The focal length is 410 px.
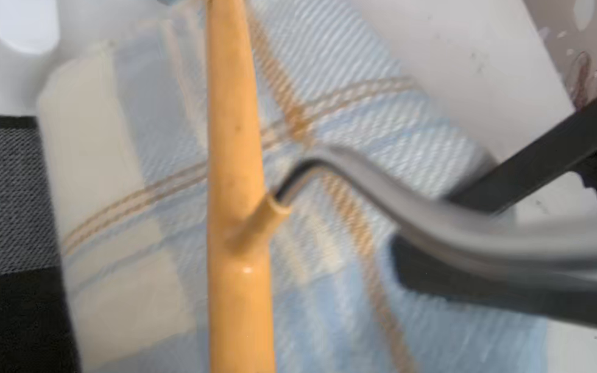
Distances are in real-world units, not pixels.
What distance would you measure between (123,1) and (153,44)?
187 millimetres

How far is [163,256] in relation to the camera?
115mm

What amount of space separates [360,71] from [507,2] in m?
0.639

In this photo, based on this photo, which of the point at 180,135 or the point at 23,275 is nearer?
the point at 180,135

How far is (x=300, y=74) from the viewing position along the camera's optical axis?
143mm

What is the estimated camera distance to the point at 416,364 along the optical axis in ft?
0.376

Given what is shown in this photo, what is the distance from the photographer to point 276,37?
0.150 meters

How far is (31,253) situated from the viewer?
18.5 centimetres

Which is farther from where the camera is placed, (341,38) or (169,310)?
(341,38)

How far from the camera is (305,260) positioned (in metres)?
0.121

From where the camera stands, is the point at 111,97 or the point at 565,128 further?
the point at 111,97

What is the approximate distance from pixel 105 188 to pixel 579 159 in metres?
0.123

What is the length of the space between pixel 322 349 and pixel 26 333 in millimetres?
144

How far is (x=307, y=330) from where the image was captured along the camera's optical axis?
0.115 m

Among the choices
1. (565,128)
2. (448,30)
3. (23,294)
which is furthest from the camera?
(448,30)

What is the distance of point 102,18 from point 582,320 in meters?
0.298

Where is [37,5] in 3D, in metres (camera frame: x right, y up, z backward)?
(-0.135, 0.086, -0.207)

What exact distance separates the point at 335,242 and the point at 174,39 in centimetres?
8.4

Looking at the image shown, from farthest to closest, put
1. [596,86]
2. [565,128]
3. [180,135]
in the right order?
[596,86], [180,135], [565,128]

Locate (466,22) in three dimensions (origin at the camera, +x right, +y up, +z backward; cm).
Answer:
(20.8, 18.9, -57.9)

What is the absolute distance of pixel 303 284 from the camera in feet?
0.389

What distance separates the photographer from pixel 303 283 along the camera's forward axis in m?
0.119

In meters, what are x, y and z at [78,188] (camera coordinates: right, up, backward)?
(-0.071, 0.000, -0.126)
